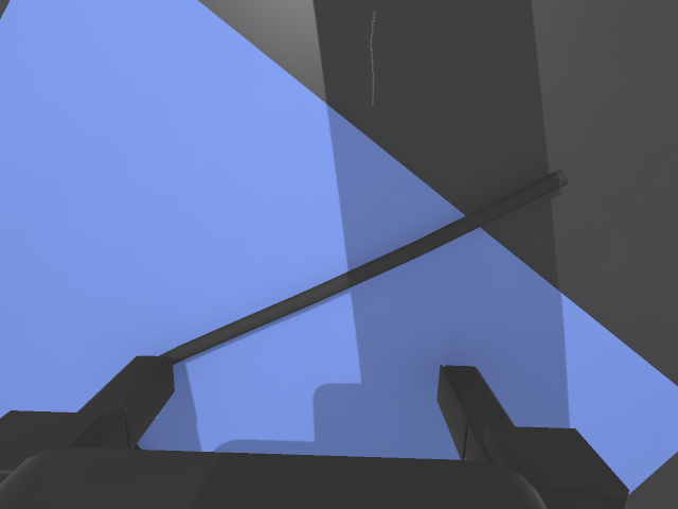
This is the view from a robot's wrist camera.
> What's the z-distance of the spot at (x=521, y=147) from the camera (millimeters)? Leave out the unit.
130
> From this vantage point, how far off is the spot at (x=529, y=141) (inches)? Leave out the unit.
5.1
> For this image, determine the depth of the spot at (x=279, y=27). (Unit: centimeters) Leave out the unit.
12.5
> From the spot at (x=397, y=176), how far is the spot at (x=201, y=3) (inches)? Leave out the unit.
3.2
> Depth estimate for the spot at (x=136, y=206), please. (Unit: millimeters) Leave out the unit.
137
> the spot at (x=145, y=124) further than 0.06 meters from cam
Yes
